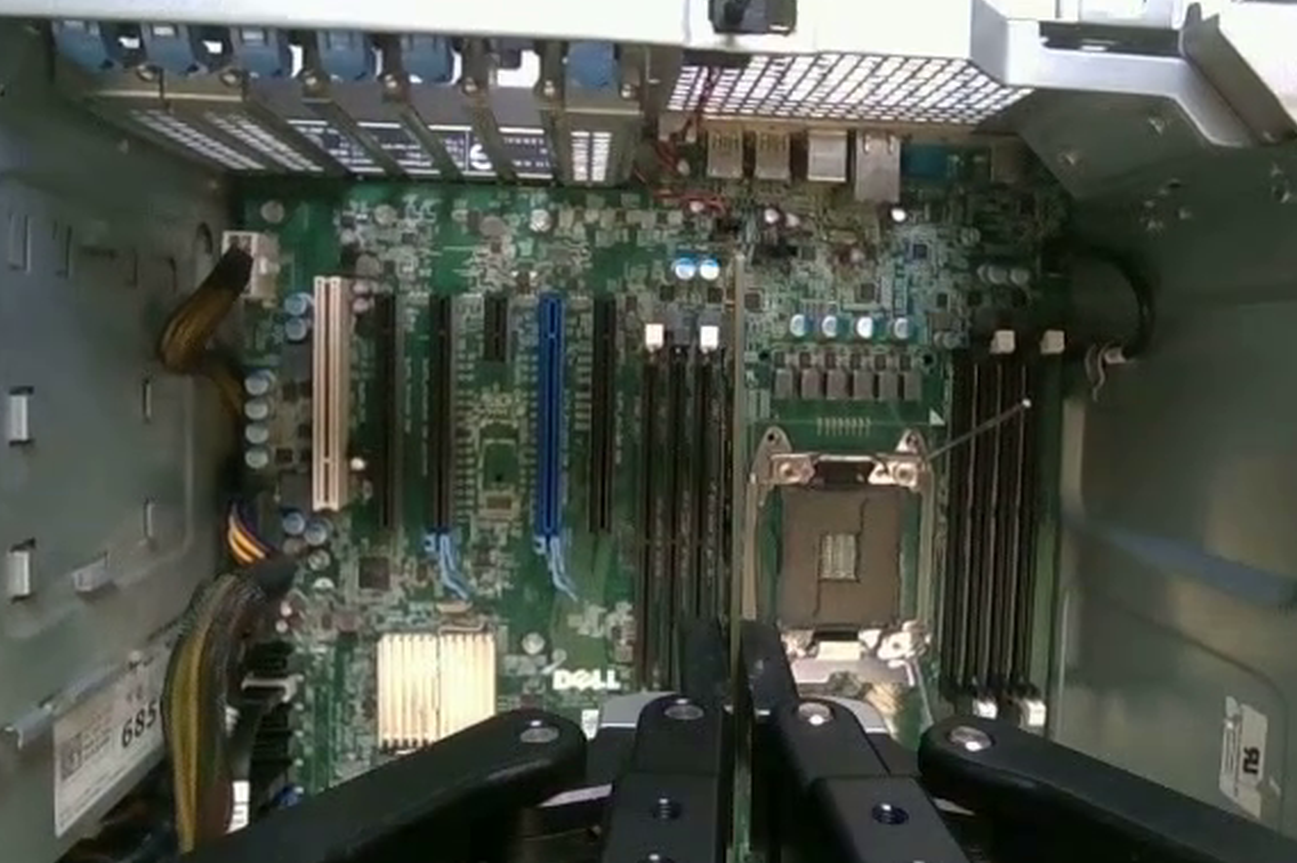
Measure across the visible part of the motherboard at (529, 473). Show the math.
Real size ≈ 31.4 cm
Endpoints: (246, 488), (1042, 446)
Apparent size = √((1042 - 246)² + (488 - 446)²) = 797 px
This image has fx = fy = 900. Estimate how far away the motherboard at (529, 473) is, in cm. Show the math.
Depth = focal length × real size / apparent size = 900 × 31.4 / 797 = 35.5 cm
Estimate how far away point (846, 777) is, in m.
0.09
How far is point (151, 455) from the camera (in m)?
0.29
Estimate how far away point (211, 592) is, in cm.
27.0
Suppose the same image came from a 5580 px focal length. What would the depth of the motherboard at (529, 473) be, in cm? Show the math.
Depth = focal length × real size / apparent size = 5580 × 31.4 / 797 = 219.8 cm
